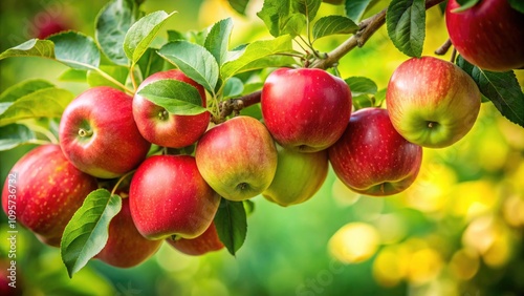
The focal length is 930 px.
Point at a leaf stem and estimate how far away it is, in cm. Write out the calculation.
Pixel: (115, 80)
Endpoints: (92, 68), (133, 90)
Span in the image = sqrt((133 - 92)**2 + (90 - 68)**2) = 47 px
True span ~ 4.0 cm
Depth = focal length * true span / span in the image = 930 * 4.0 / 47 = 79.1 cm
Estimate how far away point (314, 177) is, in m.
0.785
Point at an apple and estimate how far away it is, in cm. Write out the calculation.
Pixel: (432, 102)
Endpoints: (391, 78), (473, 124)
Span in the image = sqrt((473 - 391)**2 + (124 - 78)**2) = 94 px
True span ~ 7.1 cm
Depth = focal length * true span / span in the image = 930 * 7.1 / 94 = 70.2 cm
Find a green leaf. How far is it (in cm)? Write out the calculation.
Pixel: (88, 229)
Endpoints: (67, 272), (109, 192)
Span in the image = sqrt((109 - 67)**2 + (272 - 192)**2) = 90 px
True span ~ 7.1 cm
Depth = focal length * true span / span in the image = 930 * 7.1 / 90 = 73.4 cm
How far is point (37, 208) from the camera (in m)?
0.792
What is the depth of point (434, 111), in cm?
69.4
